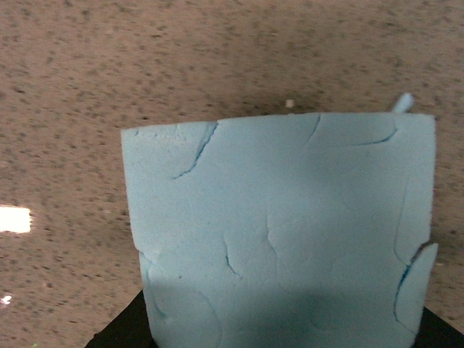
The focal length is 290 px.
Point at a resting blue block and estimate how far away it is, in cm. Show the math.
Position in the image: (280, 228)
Opposite edges: (132, 233), (429, 229)
Size in pixels = √((429 - 132)² + (233 - 229)²) = 297 px
Actual size ≈ 6.2 cm
Distance from the camera = focal length · actual size / size in pixels = 290 · 6.2 / 297 = 6.1 cm
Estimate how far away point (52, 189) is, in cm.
13.9
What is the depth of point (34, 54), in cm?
13.6
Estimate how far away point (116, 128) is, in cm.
13.5
